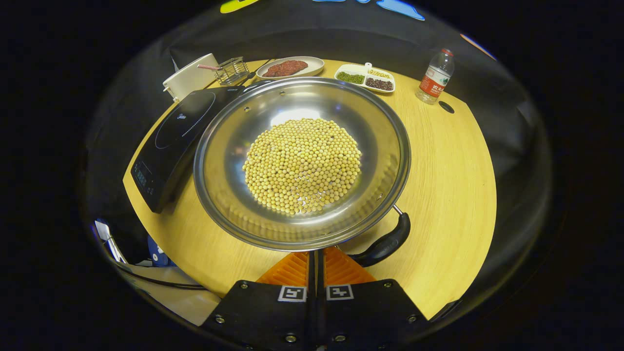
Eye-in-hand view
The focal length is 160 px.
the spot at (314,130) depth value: 0.210 m
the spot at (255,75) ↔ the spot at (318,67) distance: 0.202 m
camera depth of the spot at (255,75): 0.374 m
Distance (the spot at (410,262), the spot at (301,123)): 0.278 m
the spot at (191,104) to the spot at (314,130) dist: 0.355 m
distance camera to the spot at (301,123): 0.215 m
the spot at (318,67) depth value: 0.365 m
